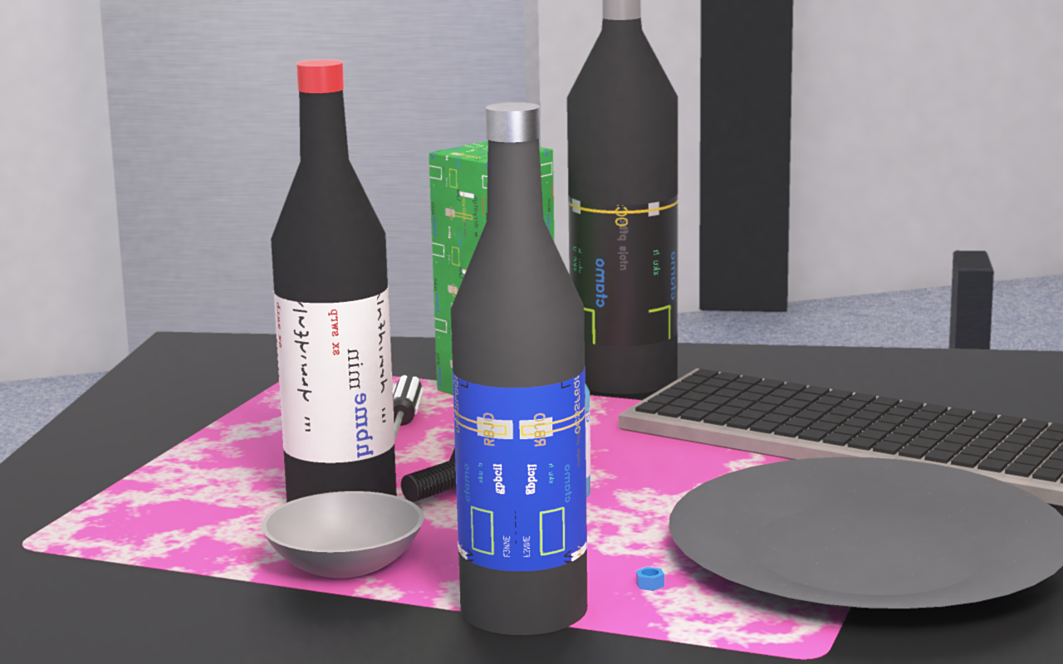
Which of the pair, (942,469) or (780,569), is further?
(942,469)

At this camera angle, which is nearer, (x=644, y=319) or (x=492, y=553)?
(x=492, y=553)

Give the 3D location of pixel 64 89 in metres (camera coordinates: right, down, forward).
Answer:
(-0.983, -0.511, 3.986)

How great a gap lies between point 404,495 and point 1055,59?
12.156 ft

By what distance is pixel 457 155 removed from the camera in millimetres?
1466

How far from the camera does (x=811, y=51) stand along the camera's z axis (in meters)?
4.451

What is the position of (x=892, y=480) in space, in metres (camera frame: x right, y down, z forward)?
(0.245, 0.101, 1.285)

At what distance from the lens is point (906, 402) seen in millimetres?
1433

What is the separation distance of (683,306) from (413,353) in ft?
9.601

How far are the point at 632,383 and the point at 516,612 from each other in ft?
1.489

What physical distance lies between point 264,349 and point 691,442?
1.445 ft

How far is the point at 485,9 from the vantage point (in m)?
3.107

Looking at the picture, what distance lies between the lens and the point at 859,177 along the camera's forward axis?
4.574m

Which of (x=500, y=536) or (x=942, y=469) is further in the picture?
(x=942, y=469)

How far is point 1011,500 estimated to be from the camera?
4.059ft

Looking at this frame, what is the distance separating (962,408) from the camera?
57.84 inches

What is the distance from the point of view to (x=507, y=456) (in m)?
1.064
